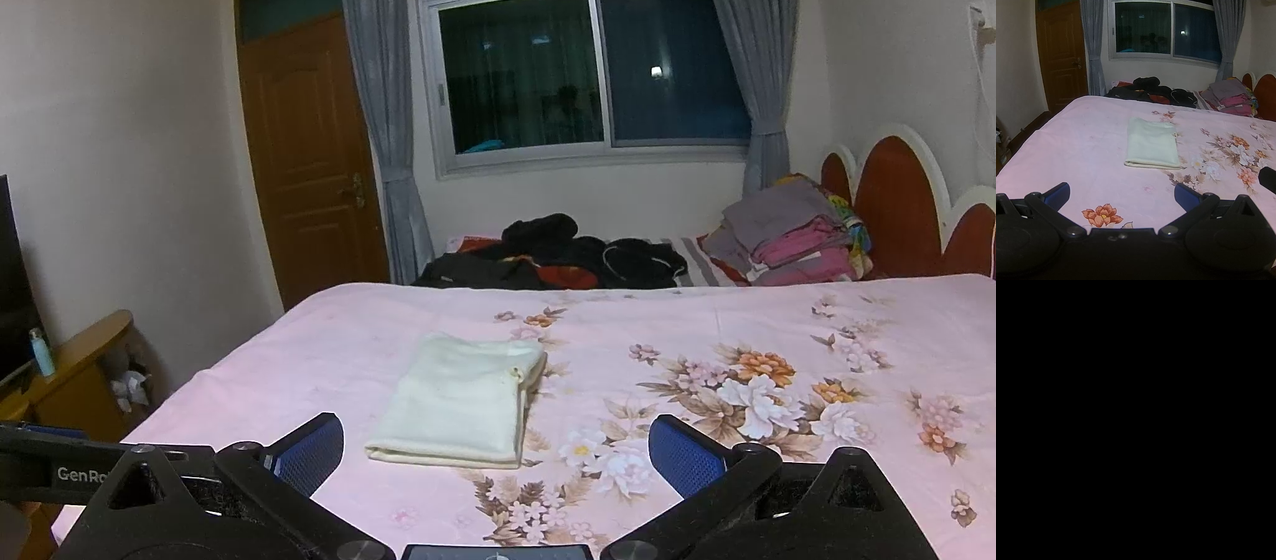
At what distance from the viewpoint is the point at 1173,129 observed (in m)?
0.719

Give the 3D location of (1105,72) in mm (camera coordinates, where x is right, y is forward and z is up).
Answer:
(-438, 2209, 1013)

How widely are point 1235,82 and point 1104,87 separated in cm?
186.3

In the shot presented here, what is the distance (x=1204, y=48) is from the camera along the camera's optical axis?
1.908 m

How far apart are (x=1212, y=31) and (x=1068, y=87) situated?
2.445 metres

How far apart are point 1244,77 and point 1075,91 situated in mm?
2679

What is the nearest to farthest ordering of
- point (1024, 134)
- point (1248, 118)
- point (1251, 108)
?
1. point (1248, 118)
2. point (1251, 108)
3. point (1024, 134)

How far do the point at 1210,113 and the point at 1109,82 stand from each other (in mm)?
1762

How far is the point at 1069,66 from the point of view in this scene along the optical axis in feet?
7.105

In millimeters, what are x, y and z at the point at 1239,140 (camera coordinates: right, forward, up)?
(510, 672, -1)

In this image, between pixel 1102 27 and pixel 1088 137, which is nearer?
pixel 1088 137

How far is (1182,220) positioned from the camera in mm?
67

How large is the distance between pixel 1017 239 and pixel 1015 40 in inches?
108.51

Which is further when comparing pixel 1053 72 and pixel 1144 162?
pixel 1053 72

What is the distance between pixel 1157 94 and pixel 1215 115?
87.3 centimetres

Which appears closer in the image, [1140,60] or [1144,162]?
[1144,162]

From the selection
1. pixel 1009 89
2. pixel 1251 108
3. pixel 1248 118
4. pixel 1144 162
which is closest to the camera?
pixel 1144 162

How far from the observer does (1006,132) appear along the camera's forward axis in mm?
1771

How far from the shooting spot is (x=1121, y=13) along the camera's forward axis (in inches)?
68.80

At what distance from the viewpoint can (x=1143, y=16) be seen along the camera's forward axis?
5.774ft

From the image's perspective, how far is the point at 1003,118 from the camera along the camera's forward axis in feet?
5.570

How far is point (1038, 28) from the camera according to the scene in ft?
5.820

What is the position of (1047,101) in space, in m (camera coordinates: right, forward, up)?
(-1.603, 2.551, 0.722)
